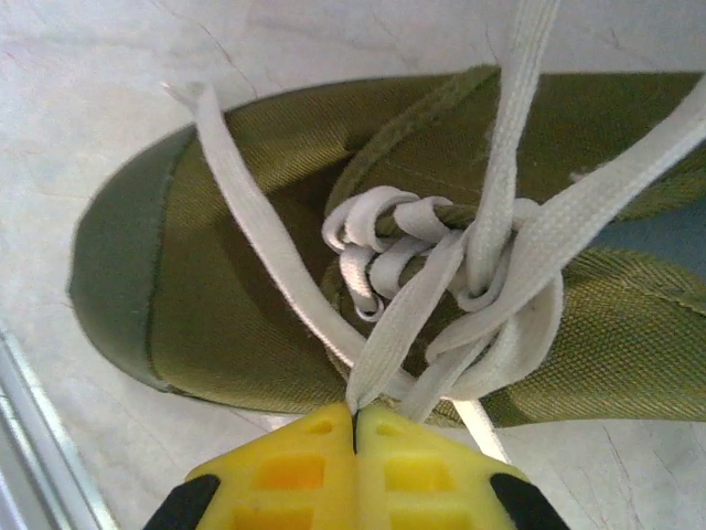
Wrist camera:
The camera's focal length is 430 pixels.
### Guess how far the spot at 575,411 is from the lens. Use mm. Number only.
94

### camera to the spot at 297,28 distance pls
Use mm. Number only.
178

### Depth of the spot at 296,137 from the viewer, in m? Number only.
0.125

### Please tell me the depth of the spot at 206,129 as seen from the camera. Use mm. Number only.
124

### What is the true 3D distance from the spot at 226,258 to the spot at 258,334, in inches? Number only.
1.0

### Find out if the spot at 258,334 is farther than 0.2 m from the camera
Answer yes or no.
No

